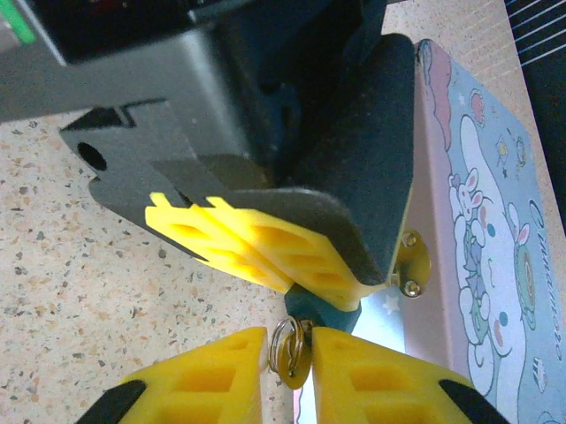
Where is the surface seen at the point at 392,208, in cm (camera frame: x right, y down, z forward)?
(1.9, -0.1, 6.2)

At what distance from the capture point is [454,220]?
132 mm

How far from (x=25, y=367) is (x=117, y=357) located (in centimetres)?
2.7

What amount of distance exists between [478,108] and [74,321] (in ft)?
0.640

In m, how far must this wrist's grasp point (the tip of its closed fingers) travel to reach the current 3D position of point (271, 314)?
0.073

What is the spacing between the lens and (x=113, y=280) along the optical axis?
128mm

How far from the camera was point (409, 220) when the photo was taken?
0.129 metres

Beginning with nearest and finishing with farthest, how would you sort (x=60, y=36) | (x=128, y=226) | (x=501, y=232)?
(x=60, y=36) → (x=128, y=226) → (x=501, y=232)

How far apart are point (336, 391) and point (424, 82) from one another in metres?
0.123

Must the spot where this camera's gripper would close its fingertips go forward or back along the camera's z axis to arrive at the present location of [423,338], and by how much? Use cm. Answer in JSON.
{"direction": "forward", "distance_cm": 2.4}

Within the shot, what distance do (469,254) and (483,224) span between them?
2.2cm

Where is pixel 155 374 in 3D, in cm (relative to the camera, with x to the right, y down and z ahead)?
(-2.5, 3.1, 6.7)

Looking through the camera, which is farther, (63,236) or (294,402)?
(294,402)

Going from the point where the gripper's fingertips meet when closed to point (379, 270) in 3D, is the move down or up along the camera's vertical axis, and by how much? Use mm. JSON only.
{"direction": "up", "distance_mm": 25}

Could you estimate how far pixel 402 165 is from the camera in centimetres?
6.6

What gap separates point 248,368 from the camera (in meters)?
0.069

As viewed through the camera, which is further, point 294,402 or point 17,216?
point 294,402

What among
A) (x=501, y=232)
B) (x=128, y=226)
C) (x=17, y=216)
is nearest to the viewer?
(x=17, y=216)

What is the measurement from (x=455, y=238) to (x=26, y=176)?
155 mm

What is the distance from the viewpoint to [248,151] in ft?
0.120

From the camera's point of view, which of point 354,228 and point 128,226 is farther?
point 128,226

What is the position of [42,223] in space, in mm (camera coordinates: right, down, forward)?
(-84, 3, 118)

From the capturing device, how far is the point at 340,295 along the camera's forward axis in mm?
85

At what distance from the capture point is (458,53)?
35.1 centimetres

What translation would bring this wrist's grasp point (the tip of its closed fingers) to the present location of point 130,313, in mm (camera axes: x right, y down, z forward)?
(-59, 2, 36)

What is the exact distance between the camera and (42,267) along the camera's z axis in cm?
11.6

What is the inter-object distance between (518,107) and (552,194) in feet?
0.402
